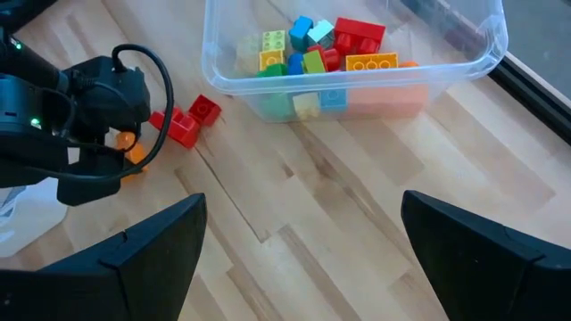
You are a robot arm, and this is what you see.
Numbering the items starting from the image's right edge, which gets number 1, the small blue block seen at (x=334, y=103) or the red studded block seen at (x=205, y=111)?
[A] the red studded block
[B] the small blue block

[B]

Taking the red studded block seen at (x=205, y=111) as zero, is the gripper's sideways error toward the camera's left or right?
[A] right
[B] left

[A]

